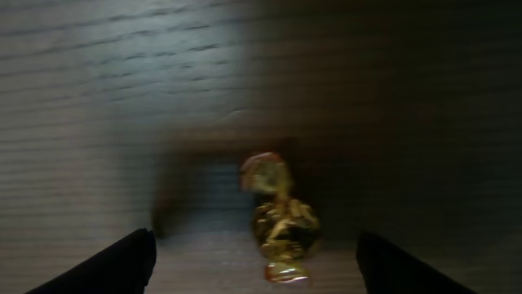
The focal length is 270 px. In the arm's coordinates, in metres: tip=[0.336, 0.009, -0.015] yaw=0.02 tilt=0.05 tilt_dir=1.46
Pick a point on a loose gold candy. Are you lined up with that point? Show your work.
Loose gold candy: pixel (277, 222)
Going straight down, the gripper lands at: (260, 231)
Error right in the image ~ 0.005 m
Error up in the image ~ 0.016 m
Image right, in the arm's axes = (cos(yaw), sin(yaw)) = (cos(0.02), sin(0.02)) = (1.000, 0.020)
Image up, in the arm's axes = (-sin(yaw), cos(yaw)) = (-0.020, 1.000)
Move = error right * image right + error up * image up = 0.005 * (1.000, 0.020) + 0.016 * (-0.020, 1.000) = (0.005, 0.016) m
New position = tip + move = (0.336, 0.009) + (0.005, 0.016) = (0.341, 0.025) m
Length of the move = sqrt(0.005**2 + 0.016**2) = 0.017 m
Lined up (within 0.02 m)? 0.017 < 0.02, so yes
